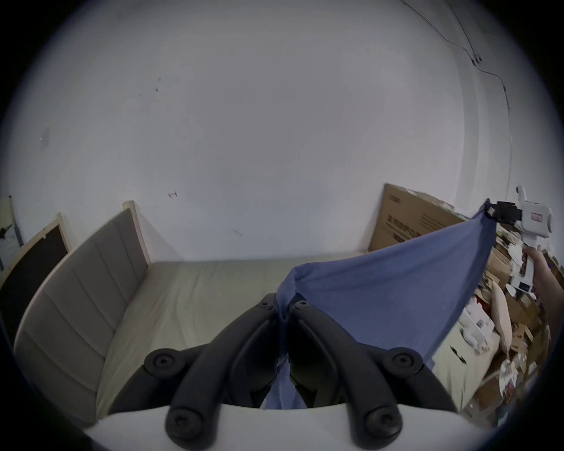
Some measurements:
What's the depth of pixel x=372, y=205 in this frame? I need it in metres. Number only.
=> 0.996
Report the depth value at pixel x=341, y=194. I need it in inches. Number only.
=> 35.9
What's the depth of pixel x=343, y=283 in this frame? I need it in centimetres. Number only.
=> 15.0
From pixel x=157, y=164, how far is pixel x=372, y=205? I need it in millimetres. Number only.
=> 1269
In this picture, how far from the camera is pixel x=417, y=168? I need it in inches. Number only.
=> 37.4
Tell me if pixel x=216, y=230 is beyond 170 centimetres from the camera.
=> nope
